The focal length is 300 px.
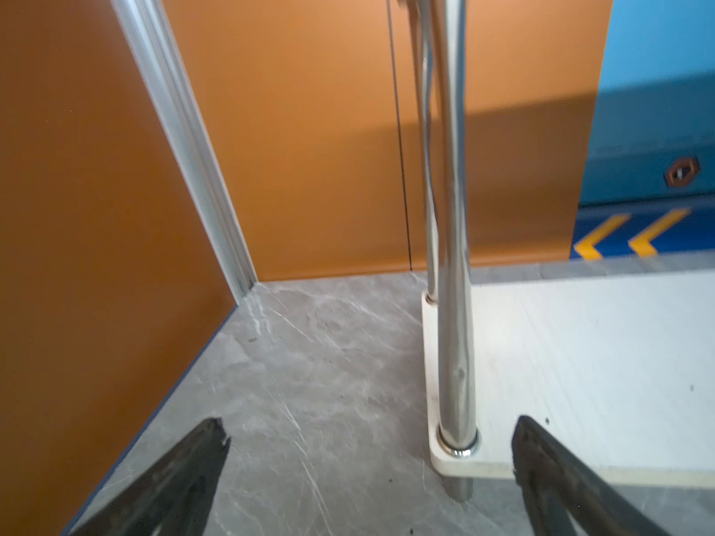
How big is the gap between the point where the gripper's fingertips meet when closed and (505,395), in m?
0.190

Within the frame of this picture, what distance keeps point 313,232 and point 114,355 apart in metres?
0.331

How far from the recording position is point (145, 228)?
429 mm

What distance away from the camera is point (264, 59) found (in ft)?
1.464

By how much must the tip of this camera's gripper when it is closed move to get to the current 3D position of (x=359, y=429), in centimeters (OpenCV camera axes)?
(0.0, 10.4, 21.3)

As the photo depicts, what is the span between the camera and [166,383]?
1.441ft

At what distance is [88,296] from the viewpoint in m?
0.347

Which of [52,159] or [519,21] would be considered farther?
[519,21]

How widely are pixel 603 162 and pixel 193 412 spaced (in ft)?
2.138

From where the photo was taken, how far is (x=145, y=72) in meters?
0.438

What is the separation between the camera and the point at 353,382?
0.359 meters

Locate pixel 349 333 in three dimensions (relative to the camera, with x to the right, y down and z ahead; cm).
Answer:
(-1.2, 8.7, 43.0)

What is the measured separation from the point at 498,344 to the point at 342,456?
179mm

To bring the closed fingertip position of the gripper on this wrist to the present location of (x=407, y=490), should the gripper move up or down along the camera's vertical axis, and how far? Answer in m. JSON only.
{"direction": "down", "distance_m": 0.126}

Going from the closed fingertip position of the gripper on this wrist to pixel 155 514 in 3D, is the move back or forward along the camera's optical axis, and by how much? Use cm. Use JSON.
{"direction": "back", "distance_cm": 2.8}

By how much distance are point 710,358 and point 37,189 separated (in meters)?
0.620

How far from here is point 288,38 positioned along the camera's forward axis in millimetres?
429

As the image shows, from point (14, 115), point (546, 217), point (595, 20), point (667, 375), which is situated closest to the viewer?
point (667, 375)

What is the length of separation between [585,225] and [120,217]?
27.19 inches

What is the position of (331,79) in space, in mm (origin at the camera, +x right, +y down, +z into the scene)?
(-38, -263, 445)

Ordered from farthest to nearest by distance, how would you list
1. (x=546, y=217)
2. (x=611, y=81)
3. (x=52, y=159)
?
(x=546, y=217) > (x=611, y=81) > (x=52, y=159)

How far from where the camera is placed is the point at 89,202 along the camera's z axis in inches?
14.00

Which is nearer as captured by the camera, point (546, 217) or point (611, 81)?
point (611, 81)

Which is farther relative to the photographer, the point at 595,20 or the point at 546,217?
the point at 546,217

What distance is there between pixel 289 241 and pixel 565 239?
0.498 metres

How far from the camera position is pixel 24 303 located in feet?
0.962

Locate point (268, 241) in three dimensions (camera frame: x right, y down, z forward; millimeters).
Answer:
(-174, -49, 596)
